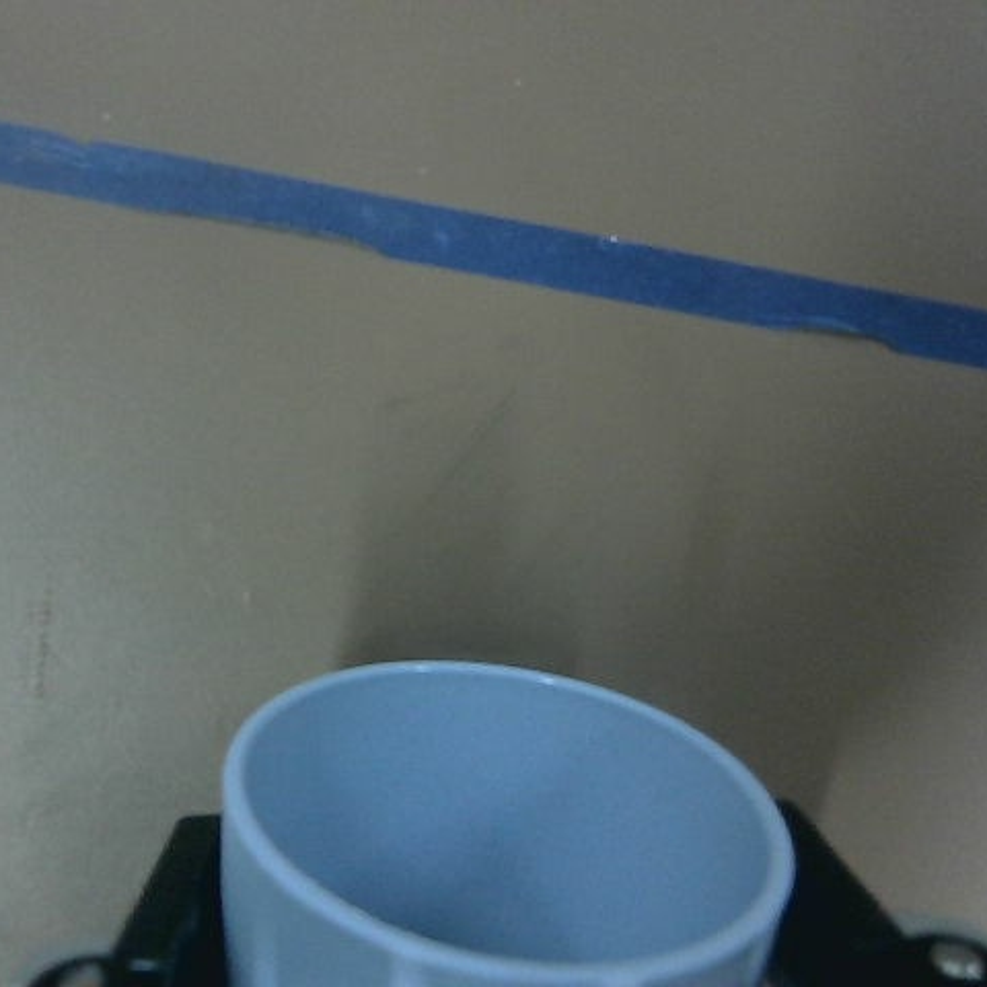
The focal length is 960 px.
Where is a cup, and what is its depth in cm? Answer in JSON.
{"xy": [443, 823], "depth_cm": 16.2}
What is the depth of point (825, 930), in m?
0.12
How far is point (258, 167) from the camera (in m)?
0.16
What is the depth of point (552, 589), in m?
0.17
